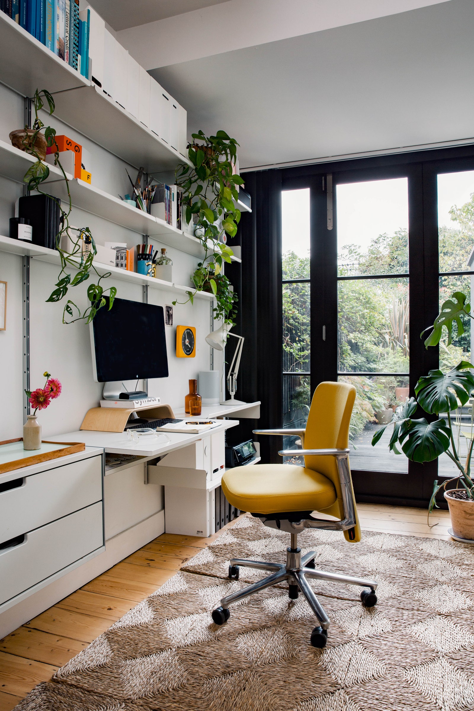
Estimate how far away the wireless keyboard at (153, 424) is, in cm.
244.7
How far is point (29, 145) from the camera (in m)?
1.759
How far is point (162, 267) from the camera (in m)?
2.754
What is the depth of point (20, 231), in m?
1.789
